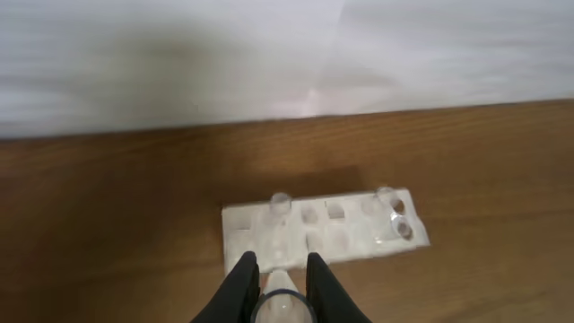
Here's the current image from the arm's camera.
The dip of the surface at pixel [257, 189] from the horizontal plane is 0 deg.
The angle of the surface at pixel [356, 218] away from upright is 85 deg.
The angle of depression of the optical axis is 65 deg.
